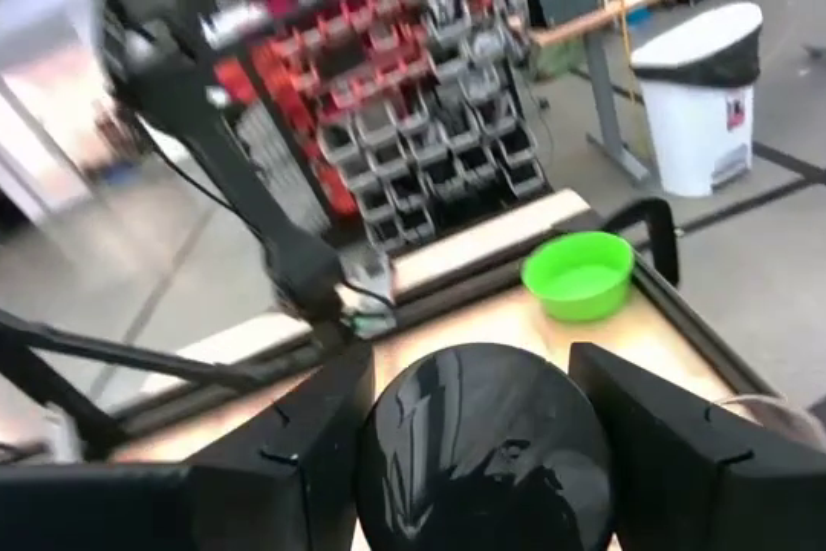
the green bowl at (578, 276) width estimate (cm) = 11.7
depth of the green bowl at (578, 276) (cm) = 57.7
